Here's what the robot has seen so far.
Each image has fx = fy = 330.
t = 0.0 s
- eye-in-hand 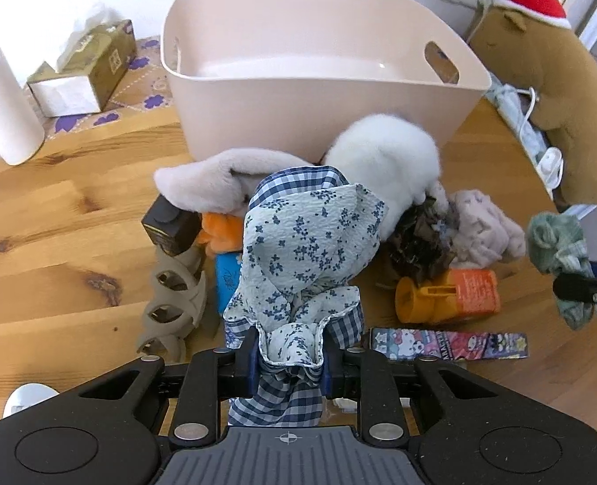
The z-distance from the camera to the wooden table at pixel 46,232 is 261 mm.
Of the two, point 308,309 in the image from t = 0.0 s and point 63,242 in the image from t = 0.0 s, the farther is point 63,242 in the image from t = 0.0 s.
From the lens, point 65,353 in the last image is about 218 mm away.
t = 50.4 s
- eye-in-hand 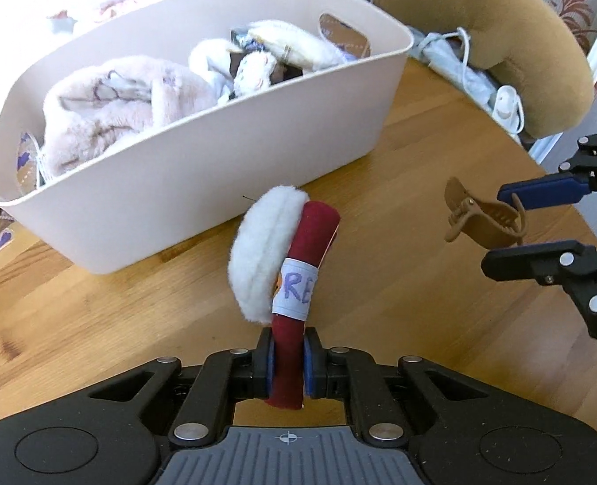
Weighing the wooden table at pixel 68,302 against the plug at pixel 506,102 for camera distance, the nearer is the wooden table.
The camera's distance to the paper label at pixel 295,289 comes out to 125 mm.
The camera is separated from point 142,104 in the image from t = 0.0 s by 338 mm.
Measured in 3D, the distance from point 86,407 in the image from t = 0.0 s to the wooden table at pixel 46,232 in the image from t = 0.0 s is 292 mm.
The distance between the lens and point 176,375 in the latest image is 90 mm.
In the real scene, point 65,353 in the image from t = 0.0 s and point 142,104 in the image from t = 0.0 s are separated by 286 mm, point to point.
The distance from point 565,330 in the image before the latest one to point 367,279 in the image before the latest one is 223 mm.
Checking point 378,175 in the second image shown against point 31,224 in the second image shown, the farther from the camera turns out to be point 378,175 in the second image shown.
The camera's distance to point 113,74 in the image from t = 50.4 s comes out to 163 mm.
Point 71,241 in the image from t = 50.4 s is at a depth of 164 mm.
